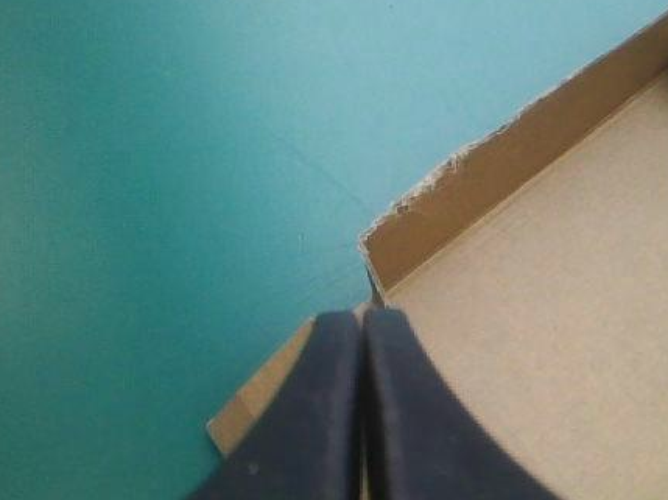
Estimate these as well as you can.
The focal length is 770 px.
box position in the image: (609, 343)
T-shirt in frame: Nope.
